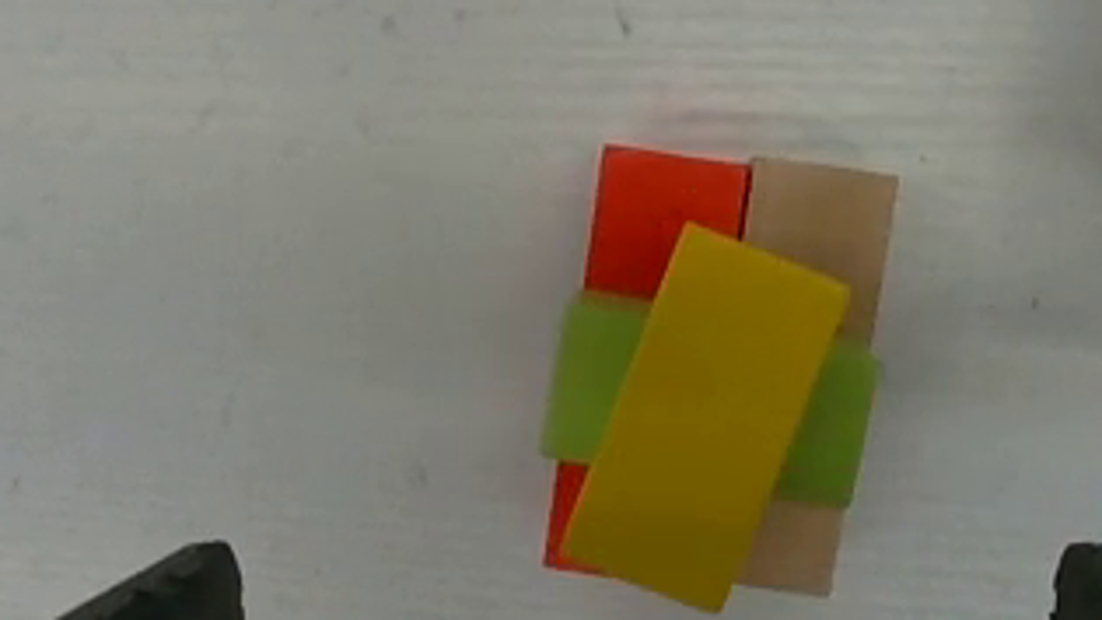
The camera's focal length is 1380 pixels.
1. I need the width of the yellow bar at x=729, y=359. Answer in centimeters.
2.5 cm
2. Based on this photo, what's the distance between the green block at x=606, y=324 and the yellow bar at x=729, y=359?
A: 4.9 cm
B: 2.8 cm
B
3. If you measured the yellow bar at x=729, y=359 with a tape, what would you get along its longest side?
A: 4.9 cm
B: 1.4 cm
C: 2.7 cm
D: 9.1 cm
A
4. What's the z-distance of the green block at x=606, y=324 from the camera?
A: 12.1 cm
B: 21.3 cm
B
